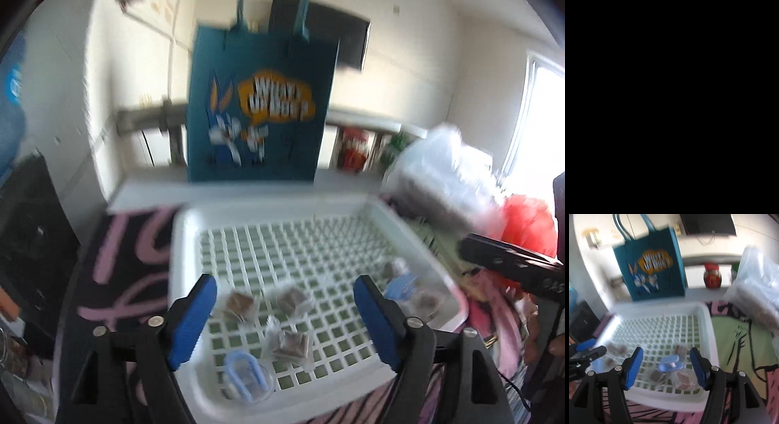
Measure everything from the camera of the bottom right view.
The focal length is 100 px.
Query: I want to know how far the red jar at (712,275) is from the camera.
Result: 36.1 cm
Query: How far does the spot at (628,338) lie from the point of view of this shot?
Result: 25.7 cm
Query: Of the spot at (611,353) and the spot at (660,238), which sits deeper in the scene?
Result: the spot at (660,238)
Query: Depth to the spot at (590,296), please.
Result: 41.5 cm
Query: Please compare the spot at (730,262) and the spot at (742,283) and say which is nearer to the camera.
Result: the spot at (742,283)
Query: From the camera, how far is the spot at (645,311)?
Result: 30.7 cm
